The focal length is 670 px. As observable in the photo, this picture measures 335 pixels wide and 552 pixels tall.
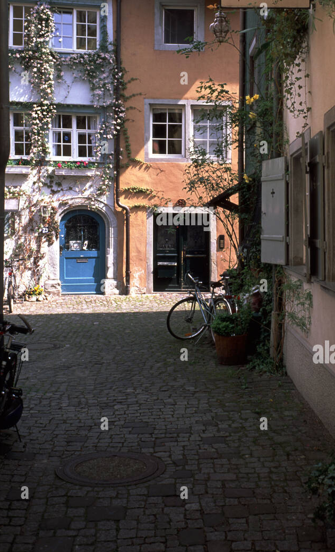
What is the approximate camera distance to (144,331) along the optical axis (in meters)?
12.4

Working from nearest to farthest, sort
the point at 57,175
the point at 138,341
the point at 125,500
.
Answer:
the point at 125,500 < the point at 138,341 < the point at 57,175

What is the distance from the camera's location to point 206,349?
415 inches

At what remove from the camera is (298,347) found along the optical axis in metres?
7.55

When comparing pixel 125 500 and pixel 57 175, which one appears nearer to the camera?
pixel 125 500

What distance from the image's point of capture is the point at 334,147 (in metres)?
5.77

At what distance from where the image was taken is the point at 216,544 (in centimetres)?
393

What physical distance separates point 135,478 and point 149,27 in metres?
15.6

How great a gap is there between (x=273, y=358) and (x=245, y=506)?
4.33 metres

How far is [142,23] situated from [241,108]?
9.44 meters

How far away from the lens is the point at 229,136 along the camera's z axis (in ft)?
36.3

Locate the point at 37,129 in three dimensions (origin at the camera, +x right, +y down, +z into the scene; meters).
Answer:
(-3.45, -3.90, 17.70)

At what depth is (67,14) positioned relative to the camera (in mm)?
18169

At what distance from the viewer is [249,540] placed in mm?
3980

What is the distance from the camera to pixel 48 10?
1776cm

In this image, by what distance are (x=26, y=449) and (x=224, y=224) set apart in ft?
20.1

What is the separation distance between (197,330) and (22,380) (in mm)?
3570

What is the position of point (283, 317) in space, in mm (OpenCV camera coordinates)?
(1468, 530, 8480)

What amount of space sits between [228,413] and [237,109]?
194 inches

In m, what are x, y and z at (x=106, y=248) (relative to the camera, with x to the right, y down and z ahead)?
(-1.67, -0.77, 18.46)

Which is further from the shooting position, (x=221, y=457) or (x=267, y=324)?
(x=267, y=324)

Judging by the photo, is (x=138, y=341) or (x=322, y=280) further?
(x=138, y=341)

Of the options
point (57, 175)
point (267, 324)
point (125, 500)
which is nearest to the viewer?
point (125, 500)
